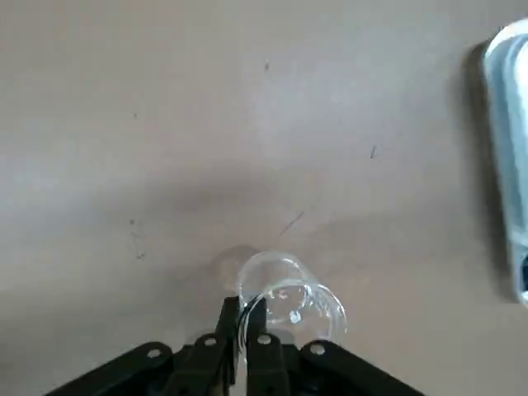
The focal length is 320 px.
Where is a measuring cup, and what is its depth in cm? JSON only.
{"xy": [318, 309], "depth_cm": 23.4}
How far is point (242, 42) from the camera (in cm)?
22.8
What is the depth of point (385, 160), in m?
0.240
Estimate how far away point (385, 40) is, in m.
0.226
